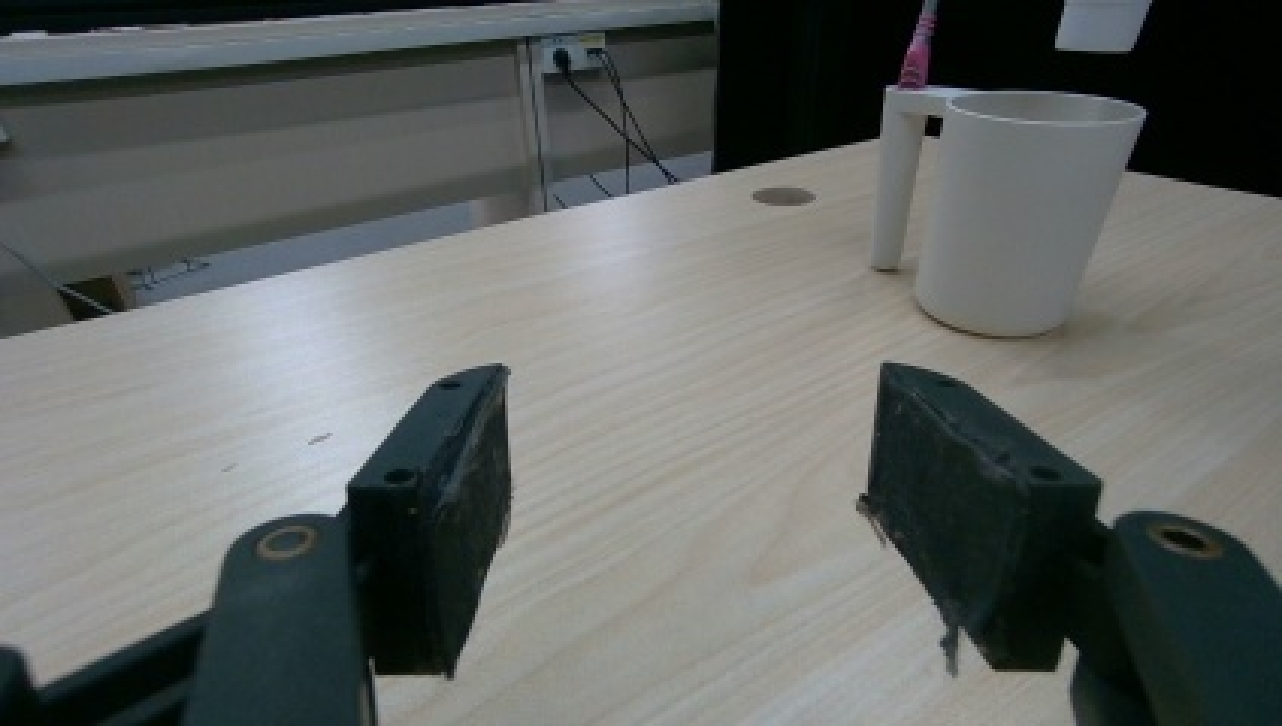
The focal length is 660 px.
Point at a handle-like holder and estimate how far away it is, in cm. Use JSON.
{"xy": [911, 104], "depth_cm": 31.8}
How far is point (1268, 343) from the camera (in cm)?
29.0
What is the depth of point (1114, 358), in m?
0.285
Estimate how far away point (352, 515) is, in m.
0.069
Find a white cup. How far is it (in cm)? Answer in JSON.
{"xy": [1035, 143], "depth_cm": 25.4}
